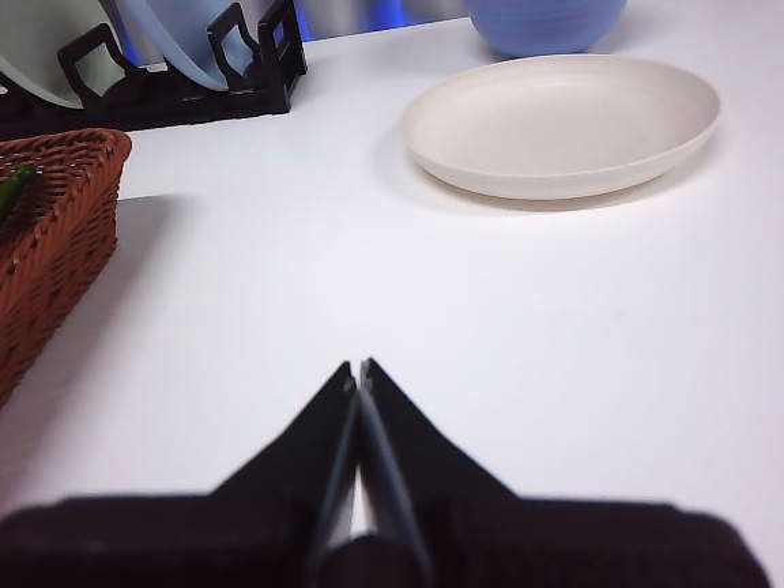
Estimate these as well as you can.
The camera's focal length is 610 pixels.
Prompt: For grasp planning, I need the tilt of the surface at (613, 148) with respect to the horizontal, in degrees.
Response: 2

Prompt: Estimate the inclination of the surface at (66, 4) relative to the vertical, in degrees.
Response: 23

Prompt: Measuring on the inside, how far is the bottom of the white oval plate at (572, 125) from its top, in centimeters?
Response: 2.5

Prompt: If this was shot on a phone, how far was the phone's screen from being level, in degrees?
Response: 52

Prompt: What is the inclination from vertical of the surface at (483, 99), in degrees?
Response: 62

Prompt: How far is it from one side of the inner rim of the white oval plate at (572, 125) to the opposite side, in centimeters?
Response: 19.1

